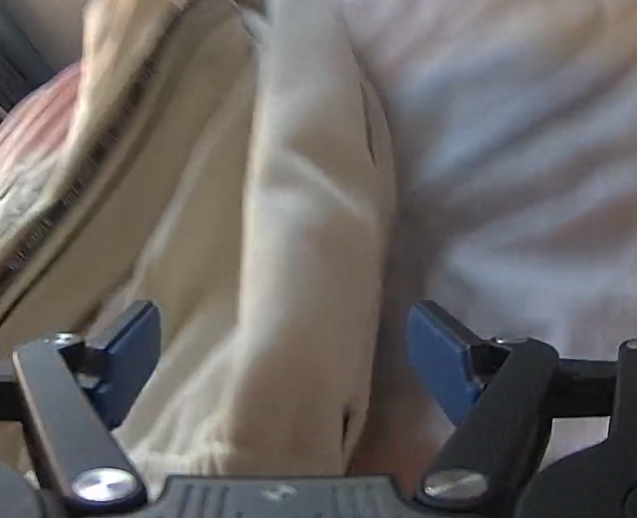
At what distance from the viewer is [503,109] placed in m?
0.321

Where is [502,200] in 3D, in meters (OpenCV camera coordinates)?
(0.089, -0.027, 0.279)

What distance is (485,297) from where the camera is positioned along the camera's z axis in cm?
25.1

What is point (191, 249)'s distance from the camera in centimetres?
33.2

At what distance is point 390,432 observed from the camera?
0.231 m

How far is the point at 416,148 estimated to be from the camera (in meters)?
0.339

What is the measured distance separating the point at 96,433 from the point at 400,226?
24.6 centimetres

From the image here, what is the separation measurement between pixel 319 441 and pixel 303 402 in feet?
0.048

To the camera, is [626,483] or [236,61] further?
[236,61]

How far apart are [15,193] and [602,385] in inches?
24.65

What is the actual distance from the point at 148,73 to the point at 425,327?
33.6 centimetres

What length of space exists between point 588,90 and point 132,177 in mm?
297

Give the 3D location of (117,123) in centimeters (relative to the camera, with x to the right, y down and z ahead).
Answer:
(-13.9, -9.2, 39.1)

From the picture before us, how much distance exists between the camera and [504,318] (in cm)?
23.9

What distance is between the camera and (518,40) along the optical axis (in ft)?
1.168

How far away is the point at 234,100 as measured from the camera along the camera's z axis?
14.86 inches

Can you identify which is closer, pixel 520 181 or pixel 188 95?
pixel 520 181

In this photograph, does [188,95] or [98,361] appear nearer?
[98,361]

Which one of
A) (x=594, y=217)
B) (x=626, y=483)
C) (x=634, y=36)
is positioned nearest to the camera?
(x=626, y=483)

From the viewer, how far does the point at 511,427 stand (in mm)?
74

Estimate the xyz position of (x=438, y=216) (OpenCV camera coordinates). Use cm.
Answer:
(6.0, -2.0, 29.4)

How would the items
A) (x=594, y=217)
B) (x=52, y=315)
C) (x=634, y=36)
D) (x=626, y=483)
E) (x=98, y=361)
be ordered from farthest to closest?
(x=52, y=315) > (x=634, y=36) > (x=594, y=217) > (x=98, y=361) > (x=626, y=483)
